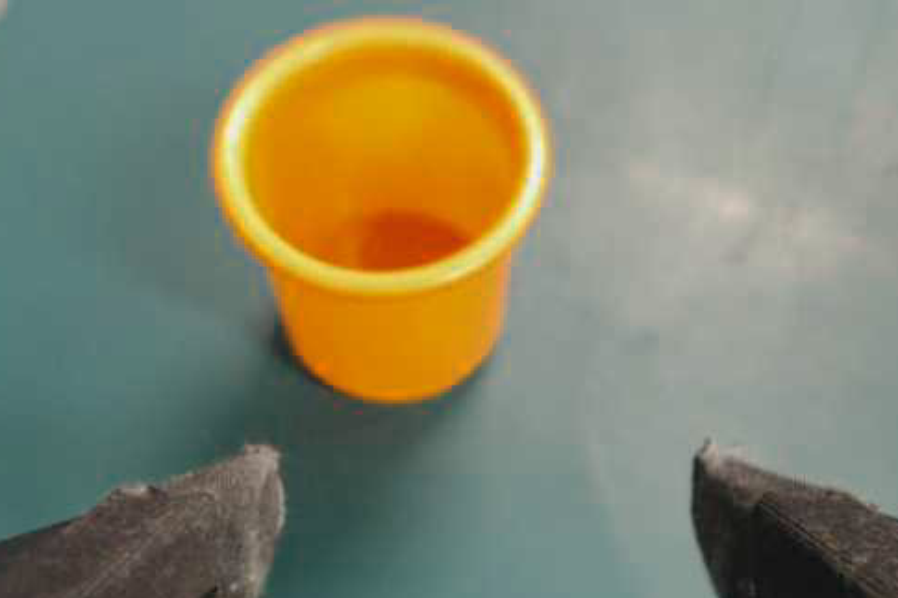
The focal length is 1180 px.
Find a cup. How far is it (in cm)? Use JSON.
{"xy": [384, 206], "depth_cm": 26.9}
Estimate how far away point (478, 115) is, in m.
0.233
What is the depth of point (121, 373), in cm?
26.3
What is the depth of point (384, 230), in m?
0.272
